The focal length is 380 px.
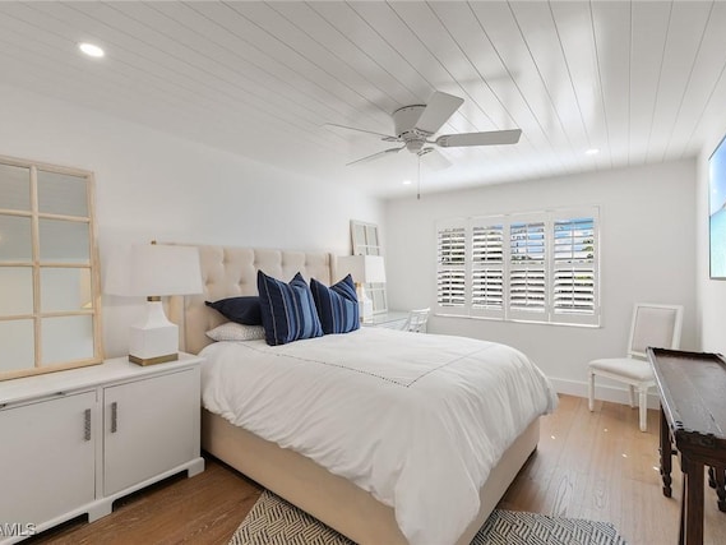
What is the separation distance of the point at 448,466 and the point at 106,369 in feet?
6.60

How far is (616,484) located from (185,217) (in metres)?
3.54

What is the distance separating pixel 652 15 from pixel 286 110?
6.22 ft

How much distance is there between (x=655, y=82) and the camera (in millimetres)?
2084

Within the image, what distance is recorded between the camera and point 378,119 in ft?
8.49

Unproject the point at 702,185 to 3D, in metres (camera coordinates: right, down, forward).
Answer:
(2.80, -0.72, 3.16)

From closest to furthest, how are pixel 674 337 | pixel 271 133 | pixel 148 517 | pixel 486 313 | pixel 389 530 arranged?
pixel 389 530 < pixel 148 517 < pixel 271 133 < pixel 674 337 < pixel 486 313

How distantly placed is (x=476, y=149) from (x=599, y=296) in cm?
213

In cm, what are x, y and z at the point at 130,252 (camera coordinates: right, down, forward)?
(-143, -13, 228)

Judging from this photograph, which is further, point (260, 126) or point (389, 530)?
point (260, 126)

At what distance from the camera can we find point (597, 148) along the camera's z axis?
127 inches

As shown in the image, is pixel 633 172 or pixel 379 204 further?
pixel 379 204

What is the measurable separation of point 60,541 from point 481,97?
3245mm

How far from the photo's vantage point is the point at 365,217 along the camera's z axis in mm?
5029

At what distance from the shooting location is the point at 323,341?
2.74 metres

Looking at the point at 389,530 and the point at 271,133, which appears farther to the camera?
the point at 271,133

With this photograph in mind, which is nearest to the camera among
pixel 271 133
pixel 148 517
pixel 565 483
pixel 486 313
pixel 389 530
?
pixel 389 530

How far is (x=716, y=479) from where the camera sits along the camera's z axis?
2.18 m

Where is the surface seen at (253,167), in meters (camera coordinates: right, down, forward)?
(-1.04, -0.99, 3.52)

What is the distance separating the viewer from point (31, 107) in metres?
2.19

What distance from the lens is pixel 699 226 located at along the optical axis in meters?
3.33

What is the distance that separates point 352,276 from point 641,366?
9.13 feet

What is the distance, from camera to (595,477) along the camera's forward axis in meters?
2.46
